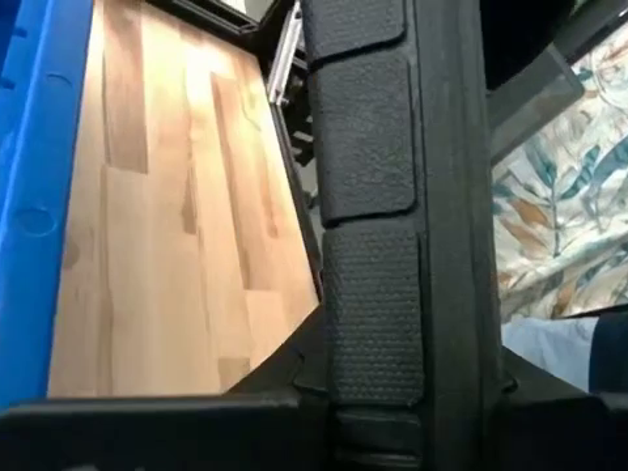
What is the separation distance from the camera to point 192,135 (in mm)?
541

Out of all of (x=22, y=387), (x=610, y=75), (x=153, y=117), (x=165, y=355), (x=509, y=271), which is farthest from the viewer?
(x=509, y=271)

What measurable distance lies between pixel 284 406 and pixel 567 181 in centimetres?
235.9

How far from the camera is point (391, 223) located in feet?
0.197

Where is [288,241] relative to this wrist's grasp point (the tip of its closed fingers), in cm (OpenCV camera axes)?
(-4.9, -1.3, 42.5)

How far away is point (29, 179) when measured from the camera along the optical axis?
6.11 inches

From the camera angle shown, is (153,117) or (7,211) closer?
(7,211)

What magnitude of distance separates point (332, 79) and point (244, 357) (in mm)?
370

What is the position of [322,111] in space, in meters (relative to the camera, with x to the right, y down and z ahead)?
(0.001, -0.020, 0.068)

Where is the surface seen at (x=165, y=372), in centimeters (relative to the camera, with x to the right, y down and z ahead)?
(-12.0, 11.1, 35.3)

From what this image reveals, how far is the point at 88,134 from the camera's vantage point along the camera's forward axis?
0.447 metres

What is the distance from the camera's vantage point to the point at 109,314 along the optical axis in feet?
1.160

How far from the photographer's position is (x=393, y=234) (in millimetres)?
60

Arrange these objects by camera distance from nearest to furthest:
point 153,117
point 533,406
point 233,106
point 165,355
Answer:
point 533,406, point 165,355, point 153,117, point 233,106

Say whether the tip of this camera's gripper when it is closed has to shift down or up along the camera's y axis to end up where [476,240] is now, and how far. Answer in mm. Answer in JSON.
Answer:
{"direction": "up", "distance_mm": 19}

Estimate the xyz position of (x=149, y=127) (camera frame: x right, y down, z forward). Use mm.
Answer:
(-188, -124, 504)

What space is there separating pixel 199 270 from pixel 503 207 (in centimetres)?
210.0

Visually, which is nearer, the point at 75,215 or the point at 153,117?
the point at 75,215

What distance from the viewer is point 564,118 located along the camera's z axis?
6.426 feet

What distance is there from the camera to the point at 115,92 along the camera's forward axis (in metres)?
0.504

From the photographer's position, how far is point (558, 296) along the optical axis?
2.097 metres

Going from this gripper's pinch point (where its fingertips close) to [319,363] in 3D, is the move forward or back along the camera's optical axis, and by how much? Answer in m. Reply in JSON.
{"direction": "back", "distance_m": 0.041}

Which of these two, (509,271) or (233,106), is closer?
(233,106)

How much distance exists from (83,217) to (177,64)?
30.6cm

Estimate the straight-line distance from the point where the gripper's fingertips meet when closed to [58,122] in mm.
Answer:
150

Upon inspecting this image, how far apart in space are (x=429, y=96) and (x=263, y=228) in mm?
468

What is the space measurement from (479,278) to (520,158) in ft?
7.632
